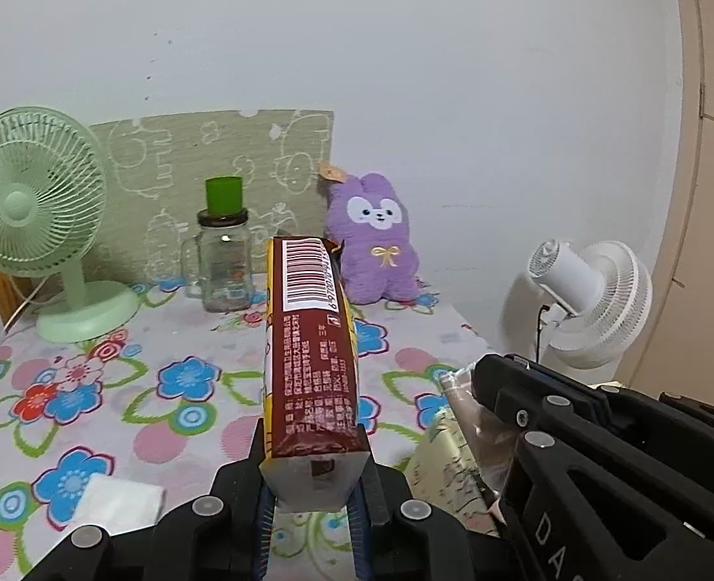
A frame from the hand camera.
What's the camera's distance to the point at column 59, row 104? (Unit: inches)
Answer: around 17.9 inches
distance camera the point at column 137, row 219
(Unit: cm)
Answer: around 58.5 centimetres
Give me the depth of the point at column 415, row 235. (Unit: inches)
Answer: around 30.1 inches
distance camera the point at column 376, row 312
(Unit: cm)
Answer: around 58.4 centimetres
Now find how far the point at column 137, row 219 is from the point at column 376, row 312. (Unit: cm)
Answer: around 42.1 centimetres
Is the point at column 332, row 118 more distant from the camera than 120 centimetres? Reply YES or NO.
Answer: NO
